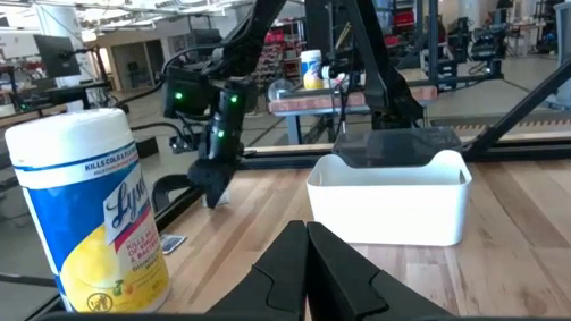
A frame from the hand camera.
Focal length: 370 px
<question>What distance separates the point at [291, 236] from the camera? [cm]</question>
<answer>Maybe 9.2 cm.</answer>
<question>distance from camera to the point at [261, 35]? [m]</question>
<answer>About 0.570 m.</answer>
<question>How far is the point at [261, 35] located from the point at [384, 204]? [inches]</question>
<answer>About 12.6 in.</answer>
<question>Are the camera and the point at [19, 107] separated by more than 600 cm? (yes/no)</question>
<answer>no</answer>
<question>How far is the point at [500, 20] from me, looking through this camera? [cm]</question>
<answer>Approximately 391.8 cm.</answer>
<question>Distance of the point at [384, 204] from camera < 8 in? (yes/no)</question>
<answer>no</answer>
